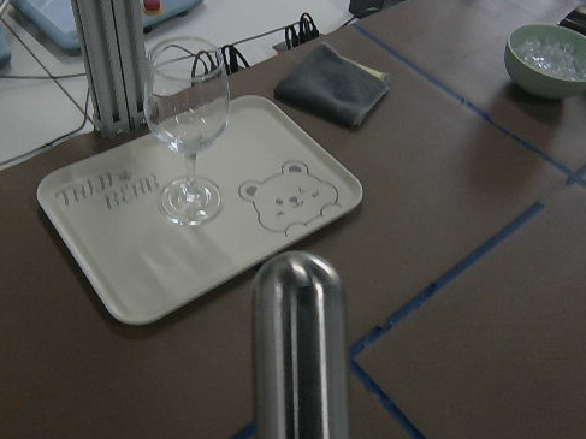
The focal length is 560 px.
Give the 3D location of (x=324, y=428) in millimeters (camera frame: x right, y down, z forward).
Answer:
(6, 42, 115)

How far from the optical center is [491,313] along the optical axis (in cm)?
56.7

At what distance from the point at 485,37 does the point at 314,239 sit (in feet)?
1.630

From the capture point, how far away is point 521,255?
61.7 cm

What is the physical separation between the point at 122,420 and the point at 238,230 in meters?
0.221

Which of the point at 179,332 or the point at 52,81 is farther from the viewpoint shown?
the point at 52,81

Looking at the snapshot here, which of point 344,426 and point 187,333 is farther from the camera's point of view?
point 187,333

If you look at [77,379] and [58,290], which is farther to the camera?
[58,290]

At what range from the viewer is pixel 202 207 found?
602 mm

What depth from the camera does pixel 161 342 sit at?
19.94 inches

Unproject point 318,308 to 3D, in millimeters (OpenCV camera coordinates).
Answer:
(5, 20, 124)

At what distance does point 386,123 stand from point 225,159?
0.220 meters

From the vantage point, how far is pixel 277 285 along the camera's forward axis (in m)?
0.128

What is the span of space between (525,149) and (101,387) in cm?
57.0

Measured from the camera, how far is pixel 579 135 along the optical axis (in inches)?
29.64

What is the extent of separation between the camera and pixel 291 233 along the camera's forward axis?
59.6 cm

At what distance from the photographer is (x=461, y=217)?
64.1cm

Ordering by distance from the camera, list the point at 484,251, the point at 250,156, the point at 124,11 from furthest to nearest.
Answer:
the point at 250,156, the point at 484,251, the point at 124,11

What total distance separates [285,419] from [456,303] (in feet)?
1.588

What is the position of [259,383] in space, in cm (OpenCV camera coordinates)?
(-0.7, 3.6, 12.3)

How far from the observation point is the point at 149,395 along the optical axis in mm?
476

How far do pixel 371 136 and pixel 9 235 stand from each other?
43.3cm

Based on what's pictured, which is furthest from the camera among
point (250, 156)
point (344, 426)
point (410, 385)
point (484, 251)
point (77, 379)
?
point (250, 156)
